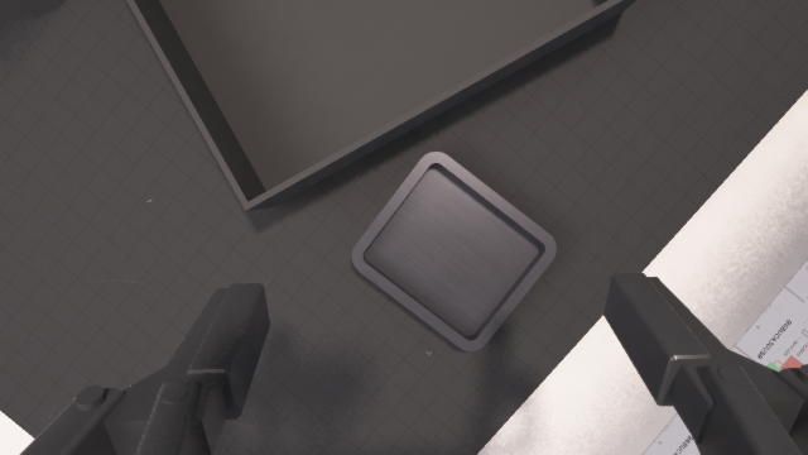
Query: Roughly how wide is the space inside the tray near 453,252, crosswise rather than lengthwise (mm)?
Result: 55 mm
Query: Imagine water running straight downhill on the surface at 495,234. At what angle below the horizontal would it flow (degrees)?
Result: 0°
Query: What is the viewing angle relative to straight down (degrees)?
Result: 4°
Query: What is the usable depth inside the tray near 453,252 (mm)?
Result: 8 mm
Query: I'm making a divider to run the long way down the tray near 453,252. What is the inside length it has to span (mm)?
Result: 63 mm
